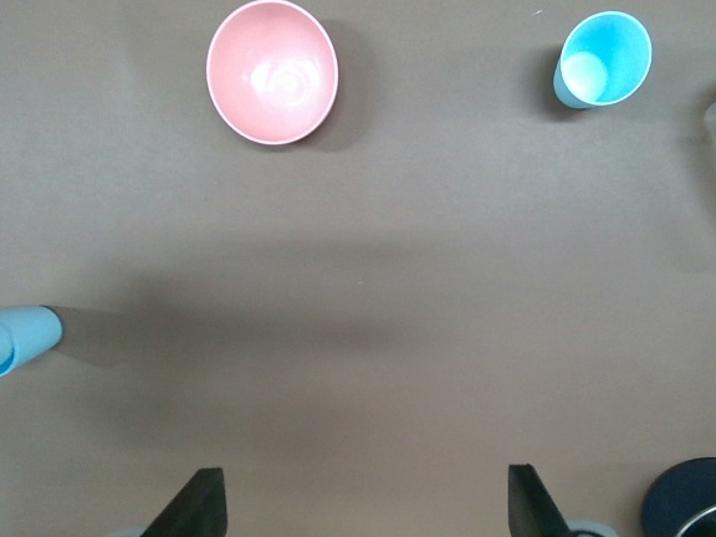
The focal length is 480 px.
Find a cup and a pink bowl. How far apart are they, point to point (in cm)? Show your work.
Cup: pixel (605, 55), depth ≈ 47.1 cm
Pink bowl: pixel (271, 59), depth ≈ 50.2 cm
Offset across the image ≈ 33.8 cm
Depth offset = 50.2 - 47.1 = 3.1 cm
Total distance = √(offset across the image² + depth offset²) = √(33.8² + 3.1²) = 33.9 cm
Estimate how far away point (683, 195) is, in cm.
50.5
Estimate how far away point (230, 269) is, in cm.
57.4
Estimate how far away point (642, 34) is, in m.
0.42
